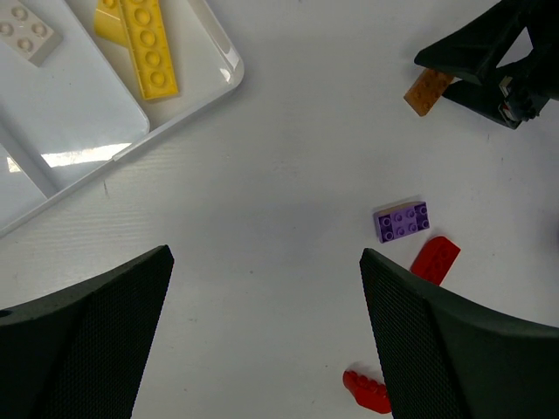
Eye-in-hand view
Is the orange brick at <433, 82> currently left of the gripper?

no

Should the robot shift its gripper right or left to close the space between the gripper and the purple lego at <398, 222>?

right

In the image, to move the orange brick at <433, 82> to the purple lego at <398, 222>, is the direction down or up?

down

